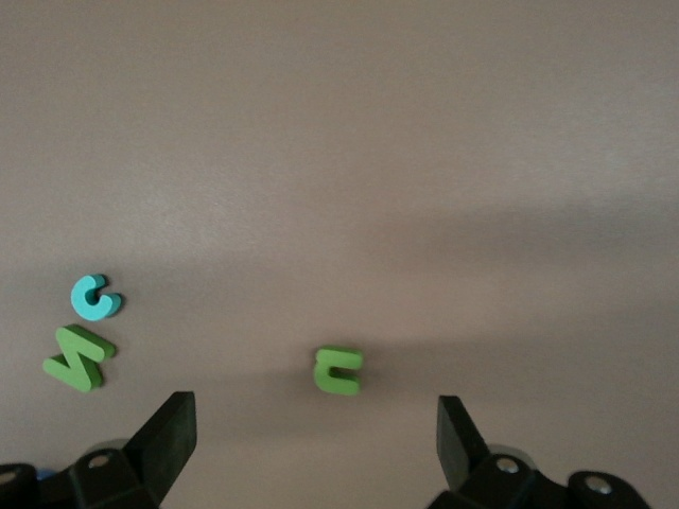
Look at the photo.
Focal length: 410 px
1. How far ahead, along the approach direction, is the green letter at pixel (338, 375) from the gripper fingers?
About 6 cm.
